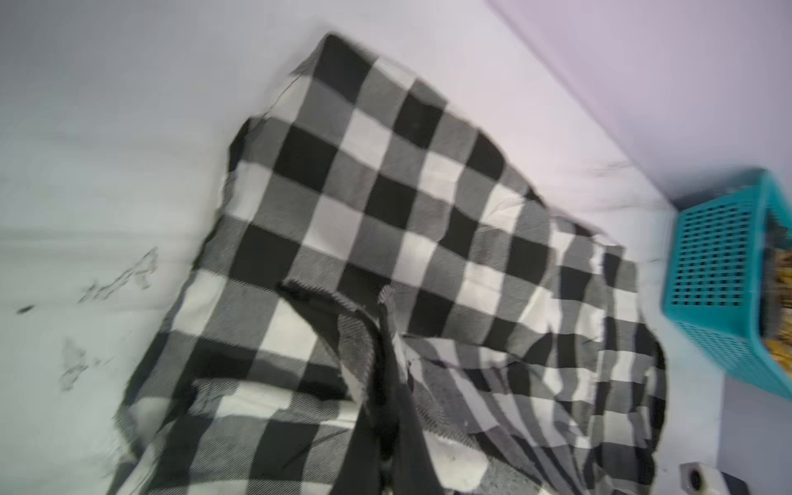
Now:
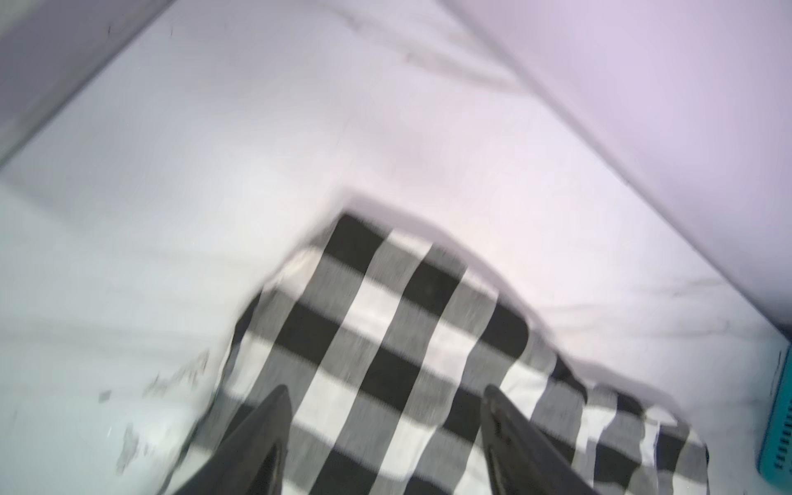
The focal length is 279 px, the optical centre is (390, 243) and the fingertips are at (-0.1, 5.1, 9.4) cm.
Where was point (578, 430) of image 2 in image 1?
[549, 245]
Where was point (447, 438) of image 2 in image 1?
[446, 252]
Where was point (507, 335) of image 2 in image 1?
[488, 161]
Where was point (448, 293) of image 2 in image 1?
[434, 125]
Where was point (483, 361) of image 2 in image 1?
[470, 183]
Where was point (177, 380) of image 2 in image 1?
[121, 282]
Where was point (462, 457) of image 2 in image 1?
[460, 267]
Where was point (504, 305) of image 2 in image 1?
[483, 134]
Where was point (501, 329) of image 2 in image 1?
[483, 155]
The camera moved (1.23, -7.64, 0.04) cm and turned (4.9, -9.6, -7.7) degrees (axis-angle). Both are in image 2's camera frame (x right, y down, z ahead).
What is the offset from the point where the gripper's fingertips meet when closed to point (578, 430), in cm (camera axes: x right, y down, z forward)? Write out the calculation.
Match in image 1: (549, 245)
Lens distortion: small, but non-square pixels can throw off triangulation
Depth by eye ≈ 25.4 cm
Right of the camera ≈ 17.3 cm
Down from the camera ≈ 15.9 cm
Offset = (right, down, depth) - fingertips = (17.3, 15.9, 25.4) - (-0.1, 5.1, 9.4) = (17.4, 10.8, 16.0) cm
Between the fingers? no
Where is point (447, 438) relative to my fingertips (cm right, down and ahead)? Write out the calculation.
Match in image 1: (446, 252)
Lens distortion: small, but non-square pixels can throw off triangulation
Depth by eye ≈ 24.4 cm
Right of the camera ≈ 5.0 cm
Down from the camera ≈ 16.0 cm
Offset = (right, down, depth) - fingertips = (5.0, 16.0, 24.4) - (-0.1, 5.1, 9.4) = (5.1, 10.9, 15.0) cm
Between the fingers? no
